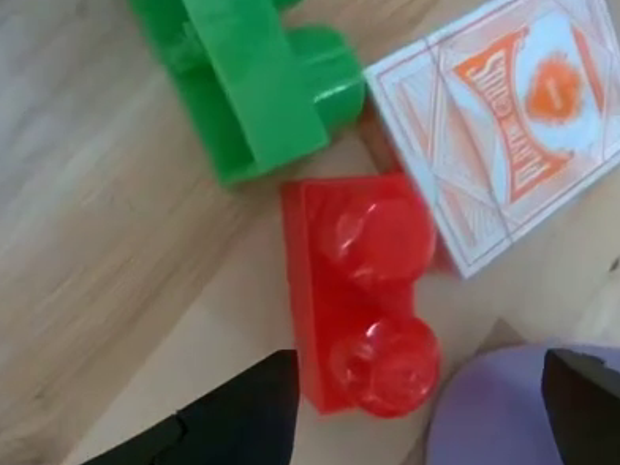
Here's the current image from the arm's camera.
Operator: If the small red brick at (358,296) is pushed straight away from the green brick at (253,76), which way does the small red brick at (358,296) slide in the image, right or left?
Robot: right
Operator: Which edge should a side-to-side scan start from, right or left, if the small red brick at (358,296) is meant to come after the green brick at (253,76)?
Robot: left
